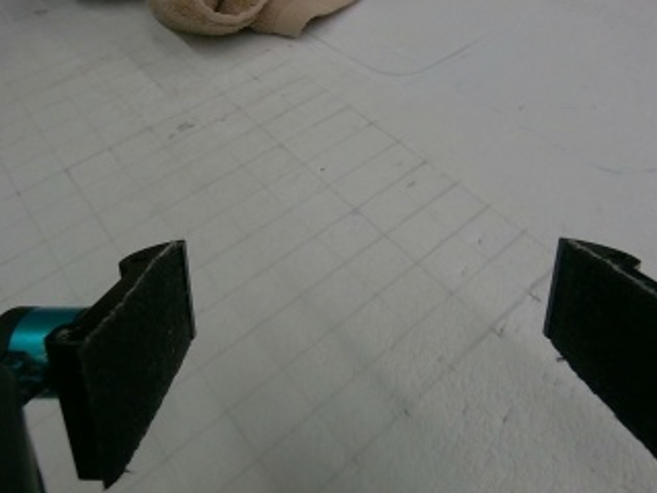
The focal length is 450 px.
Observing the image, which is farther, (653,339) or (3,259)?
(3,259)

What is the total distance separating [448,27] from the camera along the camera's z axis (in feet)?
0.98

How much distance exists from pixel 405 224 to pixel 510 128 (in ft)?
0.30

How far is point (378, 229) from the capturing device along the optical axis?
200 millimetres

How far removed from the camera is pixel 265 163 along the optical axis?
22.4 cm

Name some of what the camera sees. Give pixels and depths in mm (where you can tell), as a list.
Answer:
- towel (237, 13)
- faint pencilled curve (430, 66): 271 mm

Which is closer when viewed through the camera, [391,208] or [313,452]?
[313,452]

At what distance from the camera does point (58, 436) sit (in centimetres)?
14.9

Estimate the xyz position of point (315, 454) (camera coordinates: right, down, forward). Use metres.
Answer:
(-0.004, 0.068, 0.146)

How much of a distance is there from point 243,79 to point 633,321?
9.57 inches

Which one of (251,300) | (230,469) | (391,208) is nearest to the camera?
(230,469)

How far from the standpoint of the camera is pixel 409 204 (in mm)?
208

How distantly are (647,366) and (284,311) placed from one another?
12.4 centimetres

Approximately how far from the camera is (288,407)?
6.09 inches

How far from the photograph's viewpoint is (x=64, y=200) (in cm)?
21.2

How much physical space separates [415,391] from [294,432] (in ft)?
0.15

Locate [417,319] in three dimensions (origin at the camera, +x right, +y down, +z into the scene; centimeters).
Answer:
(3.5, 2.8, 17.4)

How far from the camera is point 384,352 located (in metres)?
0.17
